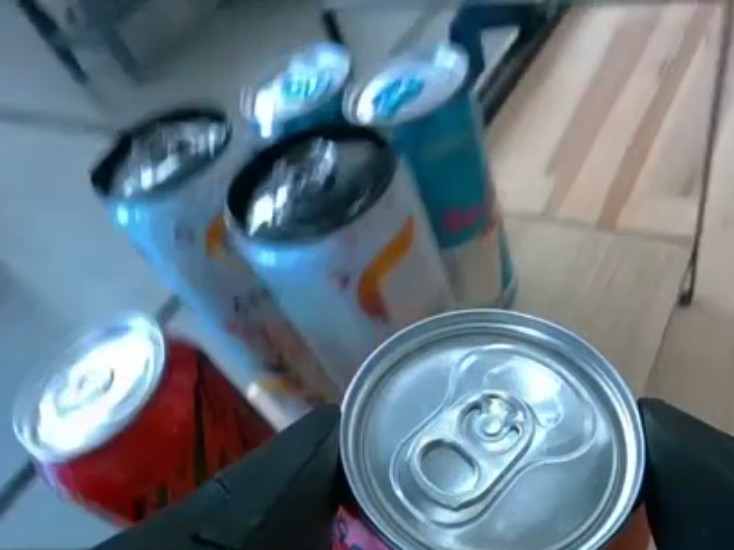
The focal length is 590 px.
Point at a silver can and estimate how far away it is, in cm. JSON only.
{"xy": [332, 237], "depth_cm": 16.0}
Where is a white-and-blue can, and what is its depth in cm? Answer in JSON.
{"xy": [293, 101], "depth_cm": 25.5}
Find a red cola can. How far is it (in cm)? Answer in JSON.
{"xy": [136, 421], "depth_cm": 18.0}
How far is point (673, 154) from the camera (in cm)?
43.4
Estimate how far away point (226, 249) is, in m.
0.215
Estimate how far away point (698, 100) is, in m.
0.464
